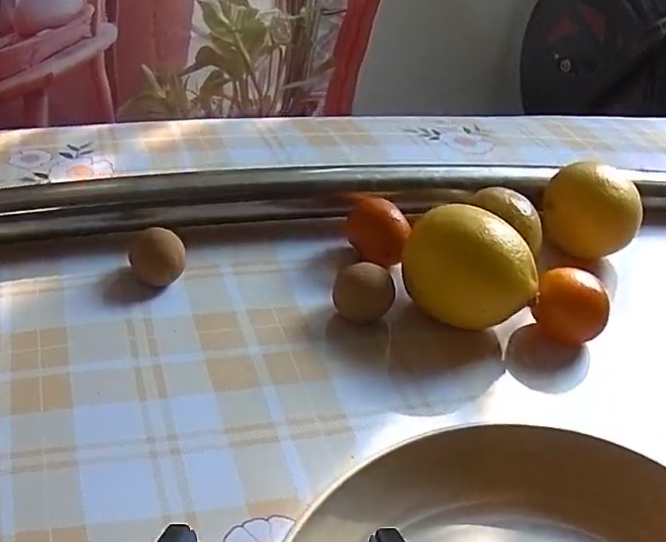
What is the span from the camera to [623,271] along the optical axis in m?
0.418

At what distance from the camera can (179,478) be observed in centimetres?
25.3

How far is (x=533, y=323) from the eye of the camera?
0.361 m

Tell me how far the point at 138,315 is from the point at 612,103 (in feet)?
3.947

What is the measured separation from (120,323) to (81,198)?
7.4 centimetres

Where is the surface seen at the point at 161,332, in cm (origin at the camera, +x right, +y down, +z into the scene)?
(-7.4, 2.6, 31.4)

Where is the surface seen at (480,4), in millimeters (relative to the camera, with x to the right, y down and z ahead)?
(326, -589, 1535)

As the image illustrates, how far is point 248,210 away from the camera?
0.379m

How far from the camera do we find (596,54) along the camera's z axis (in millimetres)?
1312

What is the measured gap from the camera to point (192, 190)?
367 millimetres

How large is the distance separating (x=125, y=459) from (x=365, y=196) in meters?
0.202

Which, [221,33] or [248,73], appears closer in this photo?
[221,33]

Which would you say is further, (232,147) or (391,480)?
(232,147)

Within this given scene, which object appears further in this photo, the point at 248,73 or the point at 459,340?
the point at 248,73

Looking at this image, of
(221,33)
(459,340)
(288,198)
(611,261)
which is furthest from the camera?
(221,33)

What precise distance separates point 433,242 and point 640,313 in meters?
0.142

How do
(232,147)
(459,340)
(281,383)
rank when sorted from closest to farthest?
(281,383) → (459,340) → (232,147)

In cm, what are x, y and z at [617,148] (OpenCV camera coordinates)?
(23.5, -10.6, 57.9)

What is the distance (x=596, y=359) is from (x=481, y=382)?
70mm

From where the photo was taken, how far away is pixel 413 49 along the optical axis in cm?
154.6

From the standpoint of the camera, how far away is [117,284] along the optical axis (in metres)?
0.335

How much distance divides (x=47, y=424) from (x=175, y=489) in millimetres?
58

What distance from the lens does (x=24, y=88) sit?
26.32 inches
